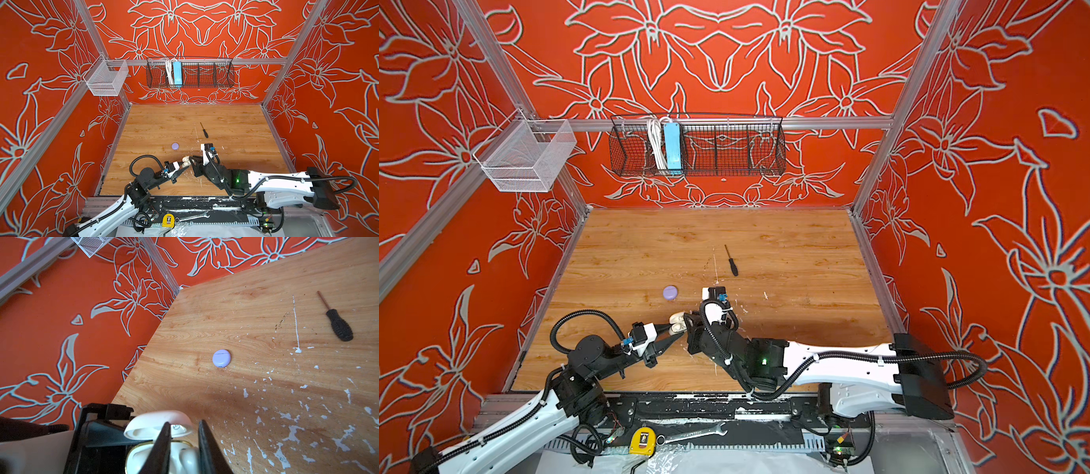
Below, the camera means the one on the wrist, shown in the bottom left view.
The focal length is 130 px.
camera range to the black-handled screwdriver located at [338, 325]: 259 millimetres.
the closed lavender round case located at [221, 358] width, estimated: 48 millimetres.
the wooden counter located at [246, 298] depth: 456 millimetres.
